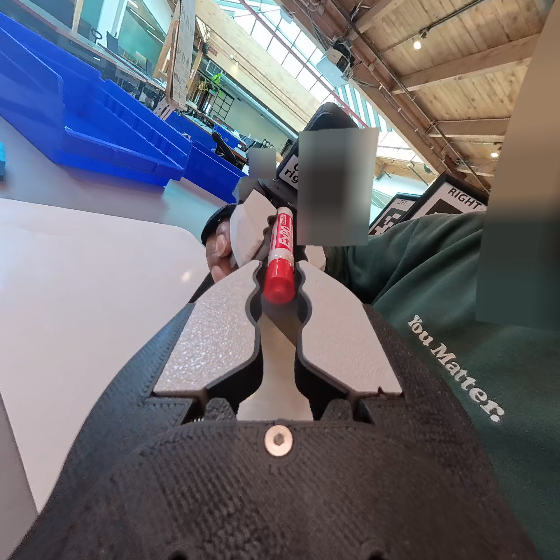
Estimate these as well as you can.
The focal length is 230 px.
(1) please estimate depth for the grey table located at column 75, row 187
No need to be exact.
Solution: 0.30 m
(2) Could you check which is nearer to the camera, the marker located at column 281, row 239 or the whiteboard located at column 91, row 288?
Solution: the marker
(3) Quick one: depth of the dark green sleeve located at column 409, row 257? No need to be exact.
Solution: 0.34 m
(4) How much further from the camera does point column 290, row 364 appear to be than point column 244, row 193? No need to be exact.
Solution: 0.08 m
